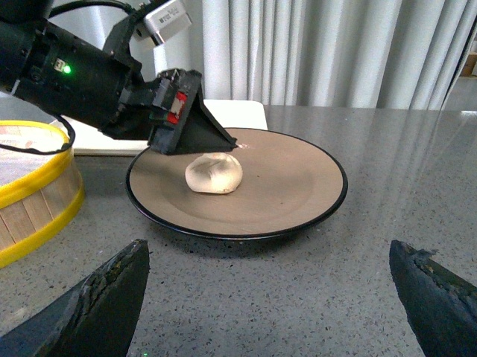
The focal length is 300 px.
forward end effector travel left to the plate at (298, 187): 19.8 cm
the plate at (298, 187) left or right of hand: Right
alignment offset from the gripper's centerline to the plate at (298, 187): Right 5.5 cm / down 9.4 cm
